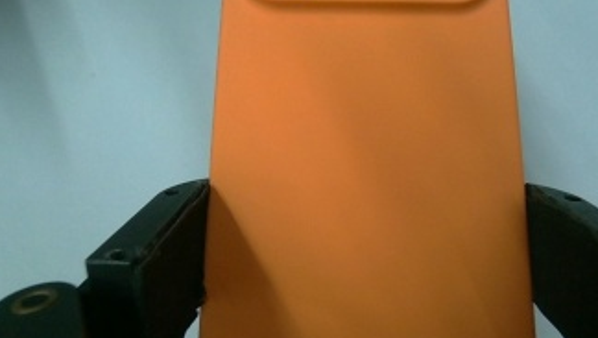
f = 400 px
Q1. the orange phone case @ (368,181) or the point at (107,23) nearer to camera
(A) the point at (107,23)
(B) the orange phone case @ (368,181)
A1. (B)

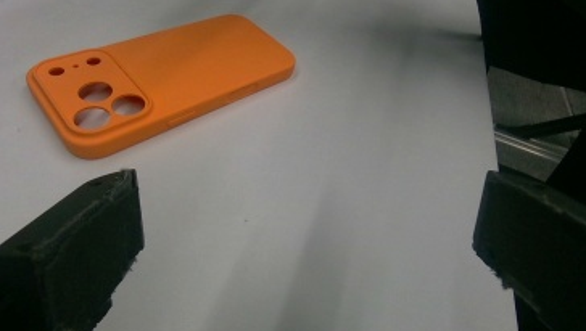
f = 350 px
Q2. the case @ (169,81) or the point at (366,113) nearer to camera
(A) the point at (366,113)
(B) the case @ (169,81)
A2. (B)

